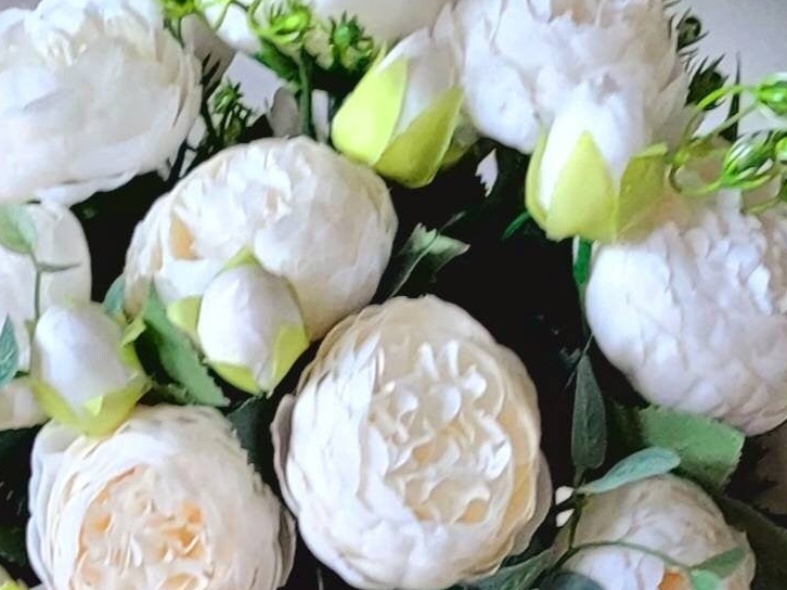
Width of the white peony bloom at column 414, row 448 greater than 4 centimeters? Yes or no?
Yes
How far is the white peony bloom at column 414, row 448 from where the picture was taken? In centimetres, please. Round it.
97
